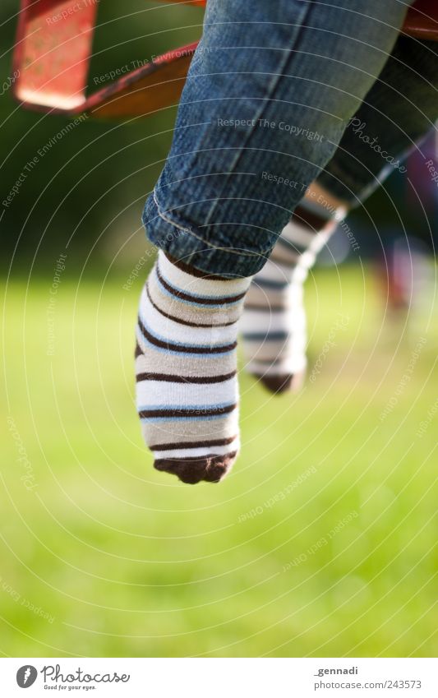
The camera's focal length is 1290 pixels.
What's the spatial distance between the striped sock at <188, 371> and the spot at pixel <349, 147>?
Around 241 mm

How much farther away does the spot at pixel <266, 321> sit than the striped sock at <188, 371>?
Around 225 mm

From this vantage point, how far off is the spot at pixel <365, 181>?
Around 901 mm

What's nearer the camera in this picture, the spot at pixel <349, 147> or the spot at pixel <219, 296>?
The spot at pixel <219, 296>

